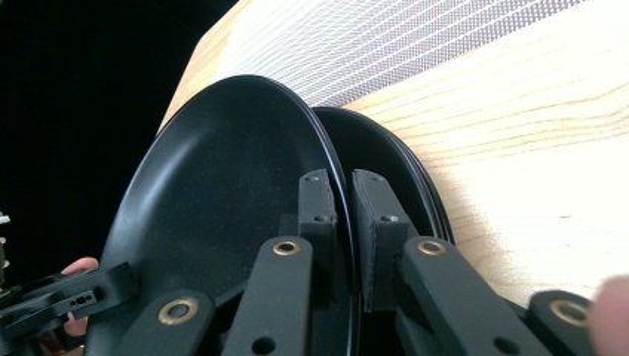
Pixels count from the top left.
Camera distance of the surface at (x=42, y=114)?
The surface at (x=42, y=114) appears at a camera distance of 102.2 centimeters.

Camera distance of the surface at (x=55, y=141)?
The surface at (x=55, y=141) appears at a camera distance of 104.3 centimeters.

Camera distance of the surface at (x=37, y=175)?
The surface at (x=37, y=175) appears at a camera distance of 101.2 centimeters.

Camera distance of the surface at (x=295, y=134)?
The surface at (x=295, y=134) appears at a camera distance of 16.3 centimeters.

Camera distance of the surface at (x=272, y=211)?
The surface at (x=272, y=211) appears at a camera distance of 17.5 centimeters.

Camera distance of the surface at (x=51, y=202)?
The surface at (x=51, y=202) appears at a camera distance of 103.0 centimeters.

